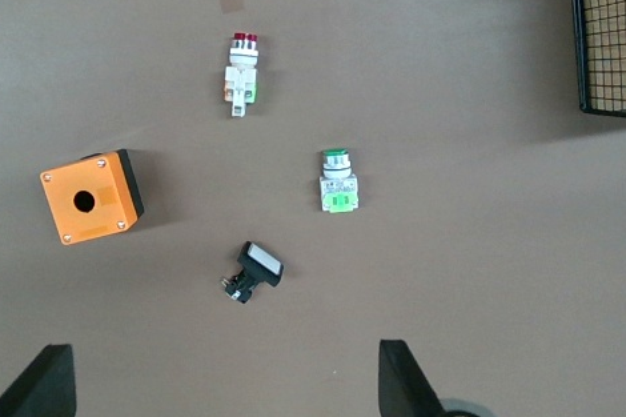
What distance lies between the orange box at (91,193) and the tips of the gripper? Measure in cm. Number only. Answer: 37.5
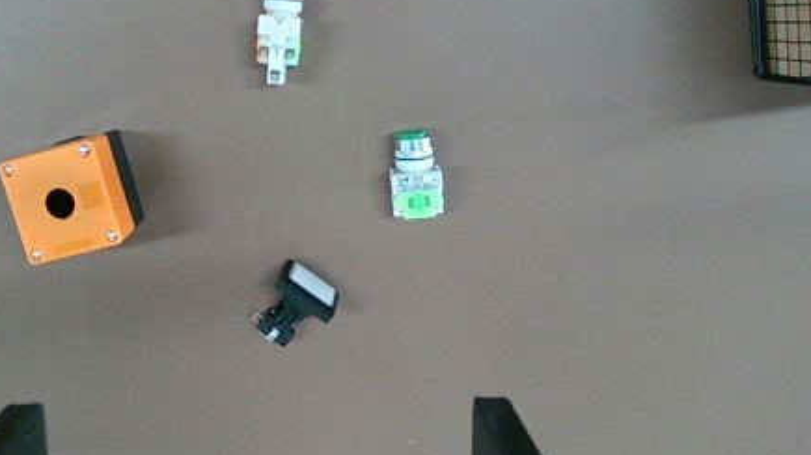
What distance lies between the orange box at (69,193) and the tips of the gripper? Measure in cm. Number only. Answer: 37.5
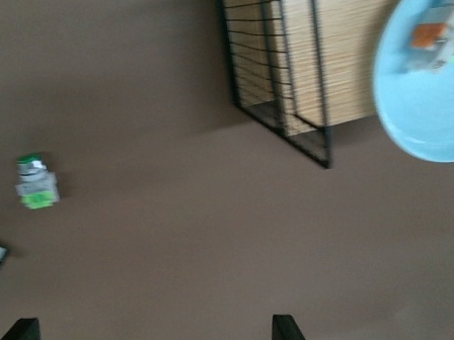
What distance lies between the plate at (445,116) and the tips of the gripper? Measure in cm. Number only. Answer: 35.4
